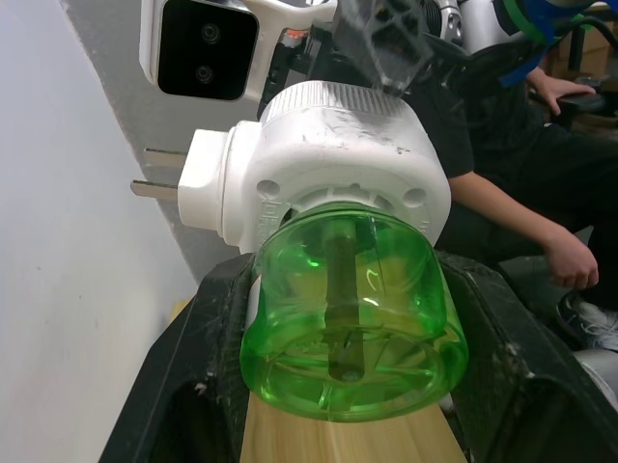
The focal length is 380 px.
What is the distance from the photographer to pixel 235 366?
0.07 m

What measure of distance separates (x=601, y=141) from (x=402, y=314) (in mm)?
1094

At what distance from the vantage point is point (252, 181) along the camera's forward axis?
3.86 inches

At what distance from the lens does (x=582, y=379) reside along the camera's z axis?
5.9 cm

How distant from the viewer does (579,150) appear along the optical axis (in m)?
0.89

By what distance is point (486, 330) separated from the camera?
0.07 m

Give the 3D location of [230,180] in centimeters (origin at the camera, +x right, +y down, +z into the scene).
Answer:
(-2.3, -1.5, 11.2)

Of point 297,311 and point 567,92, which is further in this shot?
point 567,92

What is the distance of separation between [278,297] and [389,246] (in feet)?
0.08

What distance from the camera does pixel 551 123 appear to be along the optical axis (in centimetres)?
92.2

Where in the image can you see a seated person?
(541, 193)

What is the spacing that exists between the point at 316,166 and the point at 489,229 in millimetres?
886

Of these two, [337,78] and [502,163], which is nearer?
[337,78]

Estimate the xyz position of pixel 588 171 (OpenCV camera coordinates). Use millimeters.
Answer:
(664, -140, 888)

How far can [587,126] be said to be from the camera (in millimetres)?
927

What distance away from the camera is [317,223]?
0.08 m

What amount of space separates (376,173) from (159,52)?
0.09m

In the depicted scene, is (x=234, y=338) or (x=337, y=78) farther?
(x=337, y=78)
